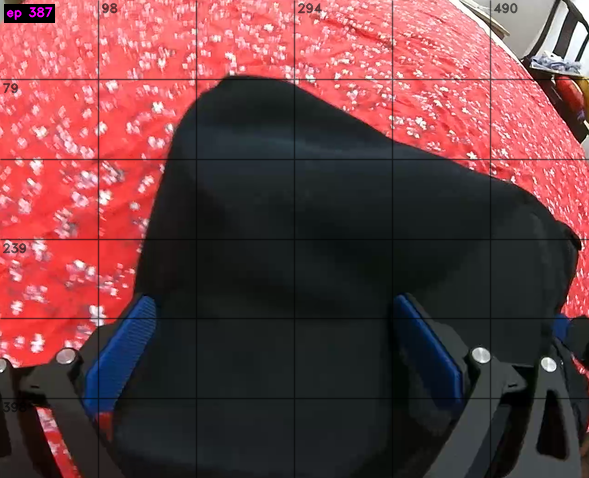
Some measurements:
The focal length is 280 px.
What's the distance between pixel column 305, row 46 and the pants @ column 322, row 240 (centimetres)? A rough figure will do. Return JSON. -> {"answer_cm": 24}
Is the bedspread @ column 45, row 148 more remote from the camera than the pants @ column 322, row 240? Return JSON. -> {"answer": true}
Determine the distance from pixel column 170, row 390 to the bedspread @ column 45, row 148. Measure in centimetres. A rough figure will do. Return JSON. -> {"answer_cm": 19}
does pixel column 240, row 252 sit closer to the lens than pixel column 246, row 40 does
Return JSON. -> {"answer": true}
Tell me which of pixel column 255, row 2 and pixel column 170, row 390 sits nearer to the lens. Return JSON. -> {"answer": "pixel column 170, row 390"}
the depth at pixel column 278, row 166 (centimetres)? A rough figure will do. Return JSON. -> {"answer_cm": 11}
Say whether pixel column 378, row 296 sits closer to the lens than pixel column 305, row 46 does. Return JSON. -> {"answer": true}
